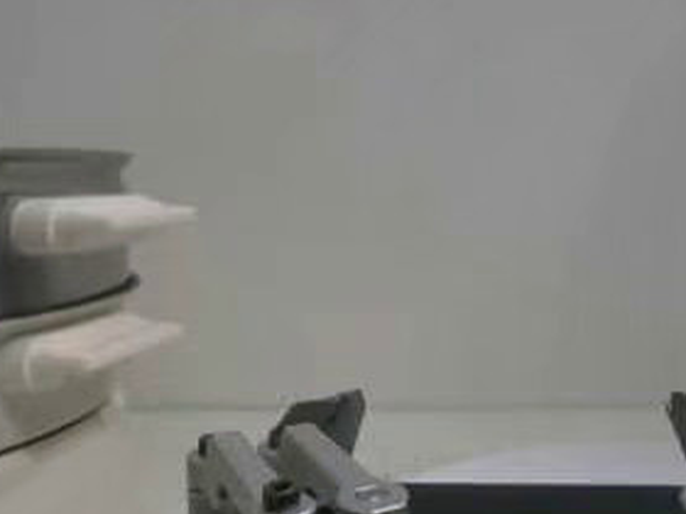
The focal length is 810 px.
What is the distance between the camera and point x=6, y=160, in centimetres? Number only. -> 37.8
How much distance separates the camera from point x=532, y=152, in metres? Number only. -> 0.679
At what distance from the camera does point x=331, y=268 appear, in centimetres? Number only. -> 72.6
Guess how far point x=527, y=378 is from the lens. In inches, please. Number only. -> 27.7
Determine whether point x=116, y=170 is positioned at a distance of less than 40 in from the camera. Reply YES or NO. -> YES
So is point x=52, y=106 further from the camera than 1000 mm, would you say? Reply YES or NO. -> NO
